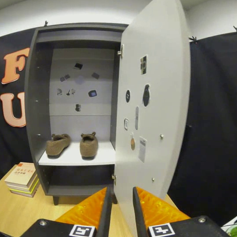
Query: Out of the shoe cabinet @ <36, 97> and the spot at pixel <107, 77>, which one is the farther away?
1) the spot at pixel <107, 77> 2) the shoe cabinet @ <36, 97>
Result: 1
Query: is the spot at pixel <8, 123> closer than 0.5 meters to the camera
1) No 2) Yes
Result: 1
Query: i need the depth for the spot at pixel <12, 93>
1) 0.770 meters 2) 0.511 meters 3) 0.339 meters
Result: 1
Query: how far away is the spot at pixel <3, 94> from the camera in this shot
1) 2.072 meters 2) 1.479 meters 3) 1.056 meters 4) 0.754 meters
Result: 4
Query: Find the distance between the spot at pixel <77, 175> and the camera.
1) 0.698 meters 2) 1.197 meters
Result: 1
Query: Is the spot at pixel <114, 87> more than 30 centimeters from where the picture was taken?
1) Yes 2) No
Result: 1
